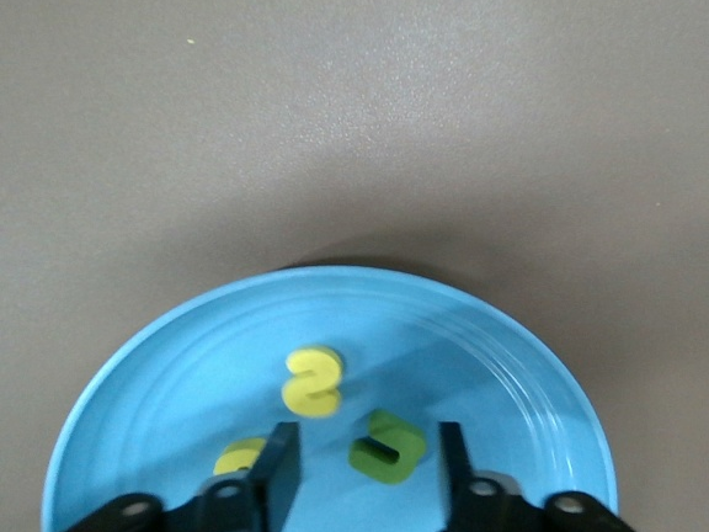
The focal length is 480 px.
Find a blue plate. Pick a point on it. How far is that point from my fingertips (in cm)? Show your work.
Where the fingertips would meet: at (367, 446), depth: about 16.4 cm
Blue plate: at (517, 360), depth: about 16.5 cm
Forward = object depth - fingertip depth = 16.5 - 16.4 = 0.1 cm
Right of the fingertips: about 5.2 cm
Down from the fingertips: about -3.0 cm
Straight-line distance = sqrt(forward^2 + right^2 + down^2) = sqrt(0.1^2 + 5.2^2 + (-3.0)^2) = 6.0 cm
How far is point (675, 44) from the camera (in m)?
0.163
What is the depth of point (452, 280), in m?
0.176
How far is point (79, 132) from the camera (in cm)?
16.0
